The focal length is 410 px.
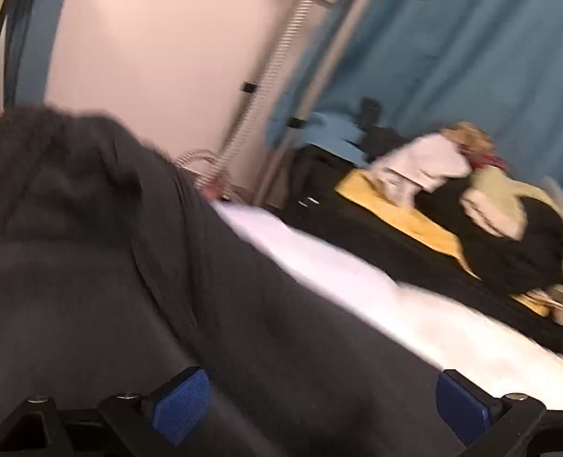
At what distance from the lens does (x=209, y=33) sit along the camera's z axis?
1235 mm

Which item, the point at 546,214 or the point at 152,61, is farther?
the point at 152,61

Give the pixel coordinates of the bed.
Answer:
(463,315)

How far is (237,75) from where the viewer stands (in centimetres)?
129.0

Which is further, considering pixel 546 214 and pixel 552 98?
pixel 552 98

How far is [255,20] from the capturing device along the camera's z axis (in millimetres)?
1196

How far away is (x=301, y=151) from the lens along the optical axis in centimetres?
103.9

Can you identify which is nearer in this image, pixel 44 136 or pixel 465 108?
pixel 44 136

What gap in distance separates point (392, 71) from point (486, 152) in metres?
0.39

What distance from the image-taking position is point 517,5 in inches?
39.27

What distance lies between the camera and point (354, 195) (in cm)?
92.9

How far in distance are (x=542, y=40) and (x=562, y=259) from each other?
713 mm

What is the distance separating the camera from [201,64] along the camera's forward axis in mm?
1286

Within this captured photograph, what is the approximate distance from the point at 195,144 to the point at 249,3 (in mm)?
527

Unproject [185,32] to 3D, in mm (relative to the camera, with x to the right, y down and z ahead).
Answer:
(-328, -655, 1240)

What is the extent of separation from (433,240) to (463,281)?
0.12m

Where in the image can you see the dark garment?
(71, 266)

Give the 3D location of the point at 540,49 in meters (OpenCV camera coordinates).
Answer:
(0.814, -0.612, 1.053)

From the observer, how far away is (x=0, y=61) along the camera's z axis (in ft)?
3.47
